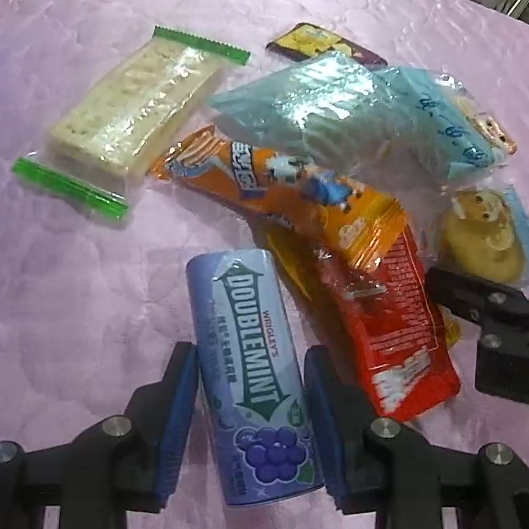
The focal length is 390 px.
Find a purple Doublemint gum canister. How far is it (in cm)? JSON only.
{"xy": [261, 434], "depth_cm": 8.5}
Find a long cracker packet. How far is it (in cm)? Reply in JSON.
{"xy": [346, 217], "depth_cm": 13.3}
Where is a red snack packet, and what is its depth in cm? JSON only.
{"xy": [388, 314], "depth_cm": 14.3}
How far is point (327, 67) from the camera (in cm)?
17.0
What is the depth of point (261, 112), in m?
0.163
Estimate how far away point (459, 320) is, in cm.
15.6
